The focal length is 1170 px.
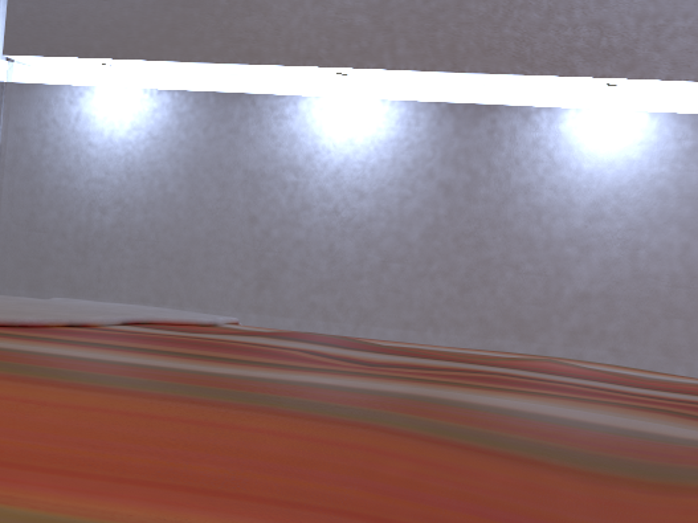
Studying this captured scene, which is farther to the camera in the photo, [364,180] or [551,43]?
[364,180]

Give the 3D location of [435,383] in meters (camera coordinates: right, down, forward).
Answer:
(0.11, 0.16, 1.53)

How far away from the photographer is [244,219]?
4449 mm

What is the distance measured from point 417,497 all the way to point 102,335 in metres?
0.95

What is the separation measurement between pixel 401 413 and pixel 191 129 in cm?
343

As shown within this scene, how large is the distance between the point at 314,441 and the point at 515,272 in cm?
304

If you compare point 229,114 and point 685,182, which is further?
point 229,114

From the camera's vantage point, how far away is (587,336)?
4.05m

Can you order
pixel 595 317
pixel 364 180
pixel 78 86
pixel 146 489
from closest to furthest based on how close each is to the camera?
pixel 146 489, pixel 595 317, pixel 364 180, pixel 78 86

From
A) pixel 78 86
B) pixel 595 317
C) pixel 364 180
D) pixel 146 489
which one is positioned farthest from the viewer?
pixel 78 86

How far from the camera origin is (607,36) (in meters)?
3.86

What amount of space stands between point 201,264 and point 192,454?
11.0 ft

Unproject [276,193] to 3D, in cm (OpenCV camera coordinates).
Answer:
(-27, -25, 441)

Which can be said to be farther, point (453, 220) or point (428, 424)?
point (453, 220)

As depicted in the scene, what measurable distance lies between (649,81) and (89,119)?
2166mm

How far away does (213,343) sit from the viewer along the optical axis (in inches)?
77.0

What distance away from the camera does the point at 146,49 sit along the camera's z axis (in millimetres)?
4353

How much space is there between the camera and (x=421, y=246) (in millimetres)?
4238

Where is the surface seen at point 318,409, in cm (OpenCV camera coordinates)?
(-3, 16, 123)

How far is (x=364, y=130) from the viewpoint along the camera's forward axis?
4.32 m

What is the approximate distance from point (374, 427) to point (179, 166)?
346cm

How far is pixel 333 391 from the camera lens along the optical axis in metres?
1.33

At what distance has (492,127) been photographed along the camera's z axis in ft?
13.7
